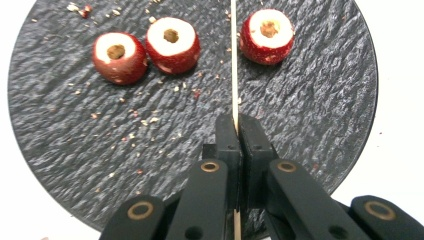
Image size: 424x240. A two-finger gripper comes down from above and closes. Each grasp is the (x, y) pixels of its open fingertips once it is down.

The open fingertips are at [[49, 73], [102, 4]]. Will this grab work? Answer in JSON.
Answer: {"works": false, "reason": "misses"}

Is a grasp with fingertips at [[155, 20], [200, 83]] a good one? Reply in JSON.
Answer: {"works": true}

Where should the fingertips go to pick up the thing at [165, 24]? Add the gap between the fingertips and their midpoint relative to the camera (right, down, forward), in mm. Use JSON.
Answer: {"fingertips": [[127, 24], [180, 93]], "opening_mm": 57, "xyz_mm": [-36, -38, 131]}

